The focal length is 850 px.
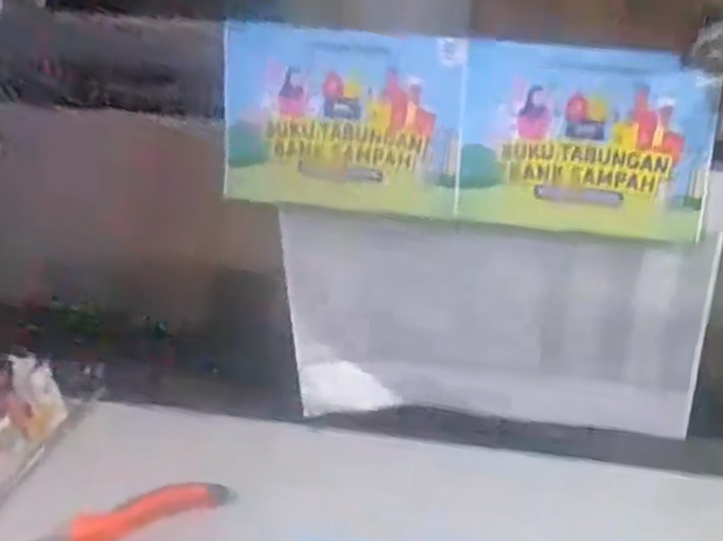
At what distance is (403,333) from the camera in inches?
24.07

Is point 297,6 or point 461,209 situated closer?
point 461,209

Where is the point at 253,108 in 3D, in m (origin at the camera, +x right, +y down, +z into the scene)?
(-0.065, -0.101, 0.571)

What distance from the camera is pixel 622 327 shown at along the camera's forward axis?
1.853 feet

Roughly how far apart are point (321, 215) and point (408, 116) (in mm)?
89

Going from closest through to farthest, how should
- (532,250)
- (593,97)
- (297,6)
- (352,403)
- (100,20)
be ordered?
(593,97) → (532,250) → (352,403) → (100,20) → (297,6)

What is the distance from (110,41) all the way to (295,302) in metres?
0.260

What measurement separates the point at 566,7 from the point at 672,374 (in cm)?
61.7

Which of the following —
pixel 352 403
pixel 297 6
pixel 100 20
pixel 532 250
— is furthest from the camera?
pixel 297 6

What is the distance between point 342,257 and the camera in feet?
1.948

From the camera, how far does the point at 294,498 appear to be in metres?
0.537

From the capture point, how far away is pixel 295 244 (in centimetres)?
59.6

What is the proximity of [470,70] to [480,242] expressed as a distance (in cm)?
10.9

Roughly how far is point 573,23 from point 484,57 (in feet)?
1.879

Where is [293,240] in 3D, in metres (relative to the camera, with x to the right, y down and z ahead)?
(-0.043, -0.019, 0.594)

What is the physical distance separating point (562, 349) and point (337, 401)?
0.170m

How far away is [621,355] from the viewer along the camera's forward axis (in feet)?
1.892

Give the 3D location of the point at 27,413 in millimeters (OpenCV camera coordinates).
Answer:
(-216, 97, 592)

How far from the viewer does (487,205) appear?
1.781ft

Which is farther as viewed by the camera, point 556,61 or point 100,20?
point 100,20

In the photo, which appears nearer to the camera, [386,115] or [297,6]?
[386,115]

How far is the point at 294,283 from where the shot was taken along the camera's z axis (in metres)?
0.607

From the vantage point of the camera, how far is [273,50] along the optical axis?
0.564m
